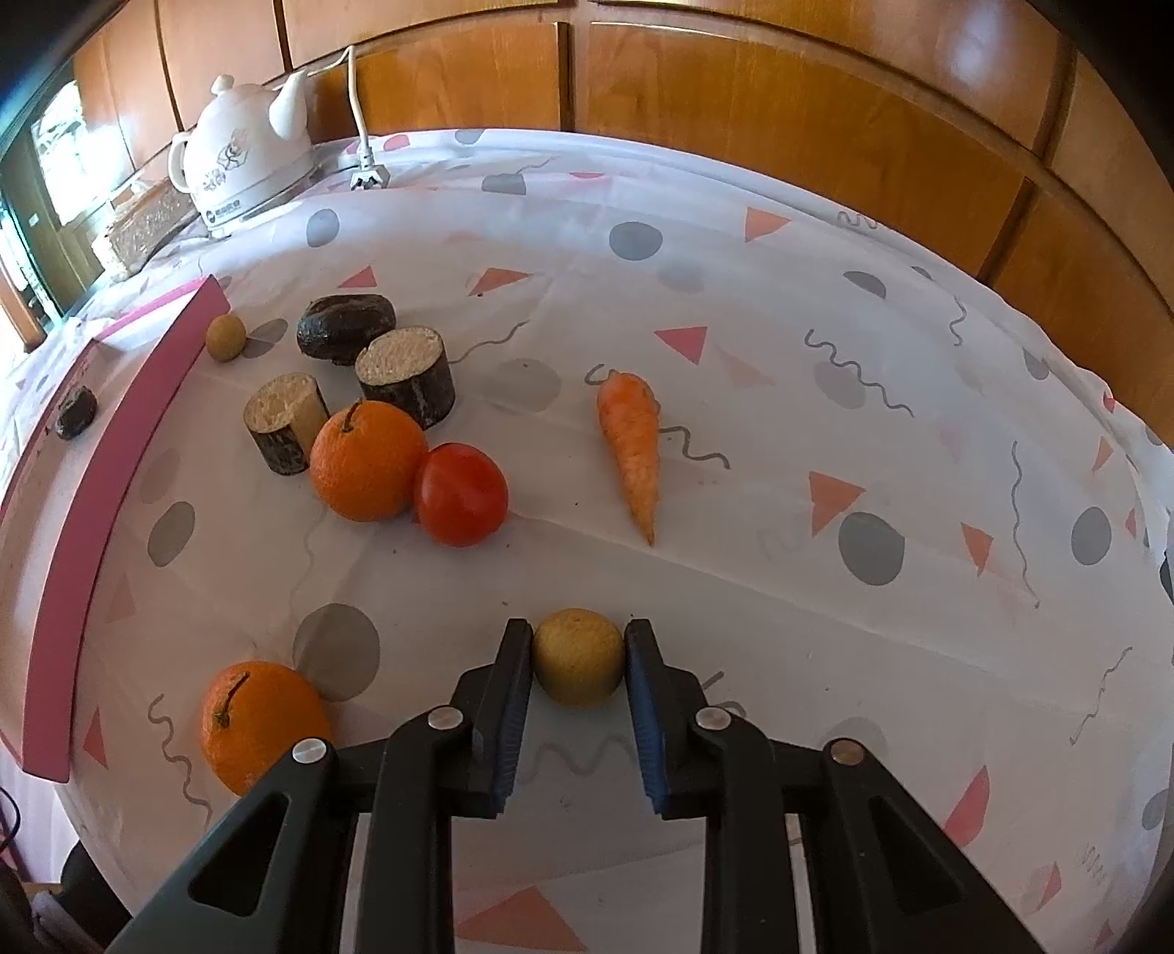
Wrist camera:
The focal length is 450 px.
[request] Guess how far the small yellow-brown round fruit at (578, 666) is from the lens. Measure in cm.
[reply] 10.7 cm
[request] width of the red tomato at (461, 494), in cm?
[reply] 2.8 cm
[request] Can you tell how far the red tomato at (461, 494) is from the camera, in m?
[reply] 0.125 m
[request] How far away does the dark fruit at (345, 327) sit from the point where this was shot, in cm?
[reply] 15.8 cm
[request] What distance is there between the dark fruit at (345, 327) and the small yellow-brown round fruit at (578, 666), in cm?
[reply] 15.8 cm
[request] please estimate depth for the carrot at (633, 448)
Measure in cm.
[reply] 14.6 cm
